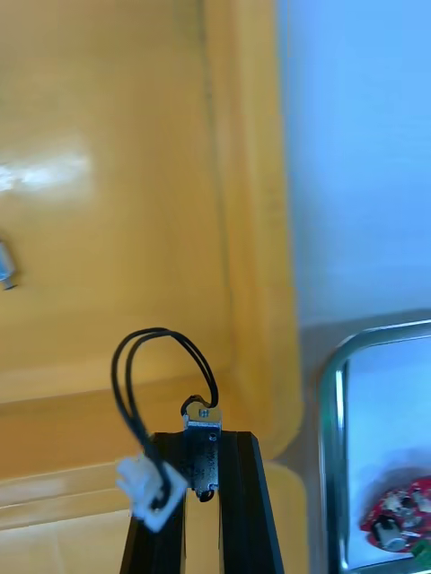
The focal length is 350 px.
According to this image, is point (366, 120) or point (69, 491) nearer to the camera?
point (69, 491)

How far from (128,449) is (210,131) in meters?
0.181

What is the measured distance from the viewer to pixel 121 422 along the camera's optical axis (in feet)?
0.671

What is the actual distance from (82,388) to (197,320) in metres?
0.089

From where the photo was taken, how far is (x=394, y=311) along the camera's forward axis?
0.801 feet

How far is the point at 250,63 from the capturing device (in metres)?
0.140

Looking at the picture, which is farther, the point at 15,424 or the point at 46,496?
the point at 15,424

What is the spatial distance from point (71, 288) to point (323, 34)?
0.695ft

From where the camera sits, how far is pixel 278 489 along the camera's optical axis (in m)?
0.186

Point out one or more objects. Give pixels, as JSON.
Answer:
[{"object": "black cable", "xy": [118, 360]}]

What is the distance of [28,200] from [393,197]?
0.226 meters

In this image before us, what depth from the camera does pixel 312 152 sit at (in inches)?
8.50

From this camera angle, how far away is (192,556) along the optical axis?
27.1 centimetres

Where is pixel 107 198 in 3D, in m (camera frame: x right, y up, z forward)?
(-0.059, 0.047, 0.208)

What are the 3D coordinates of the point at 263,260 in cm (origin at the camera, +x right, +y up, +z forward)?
(2.5, 0.8, 15.8)

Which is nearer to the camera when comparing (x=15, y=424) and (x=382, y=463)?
(x=15, y=424)

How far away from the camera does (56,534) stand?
255 mm

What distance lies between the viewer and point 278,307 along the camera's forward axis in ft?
0.535
